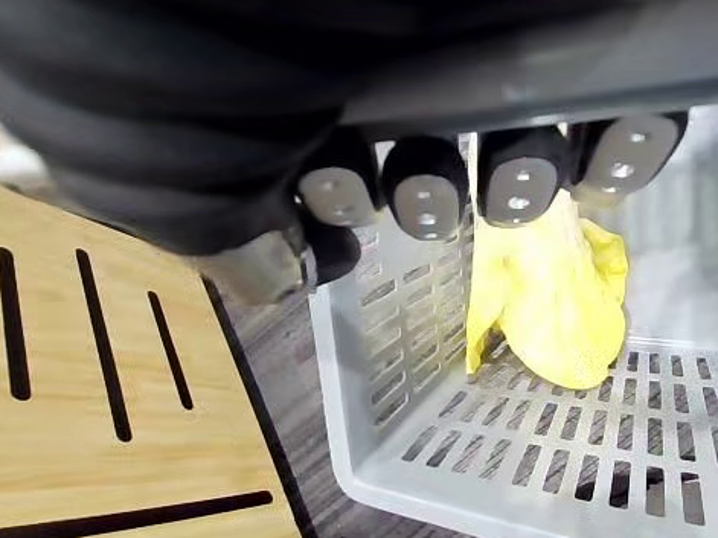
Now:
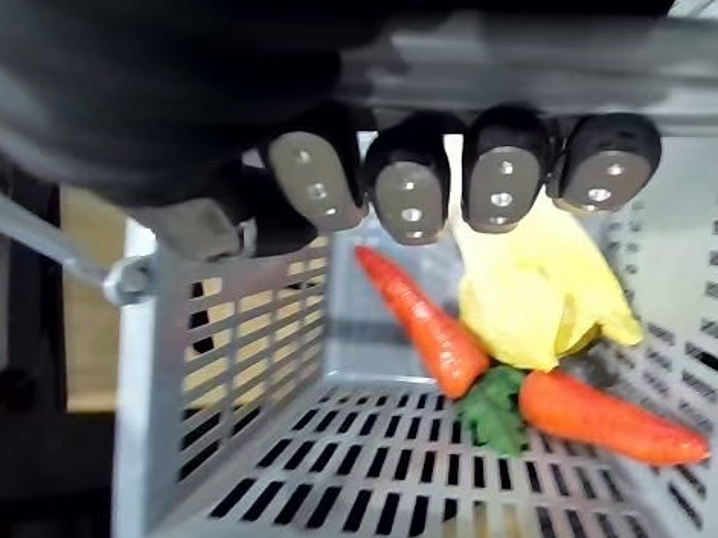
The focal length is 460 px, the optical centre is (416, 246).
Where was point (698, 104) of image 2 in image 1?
moved
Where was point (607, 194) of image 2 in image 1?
on the gripper
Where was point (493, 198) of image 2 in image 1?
moved
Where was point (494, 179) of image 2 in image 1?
moved
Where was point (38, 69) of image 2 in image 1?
on the gripper
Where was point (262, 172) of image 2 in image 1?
on the gripper
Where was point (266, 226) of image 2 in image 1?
on the gripper
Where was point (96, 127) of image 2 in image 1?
on the gripper
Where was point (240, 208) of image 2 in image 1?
on the gripper
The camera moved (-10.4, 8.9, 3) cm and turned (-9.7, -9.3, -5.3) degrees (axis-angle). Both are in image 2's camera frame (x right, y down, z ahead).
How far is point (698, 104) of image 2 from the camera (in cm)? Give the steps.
Match in image 1: it moved, so can't triangulate
Depth by eye: about 7.2 cm
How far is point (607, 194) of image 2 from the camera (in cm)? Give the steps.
Match in image 1: it moves with the camera, so can't triangulate
Depth by eye: about 8.9 cm
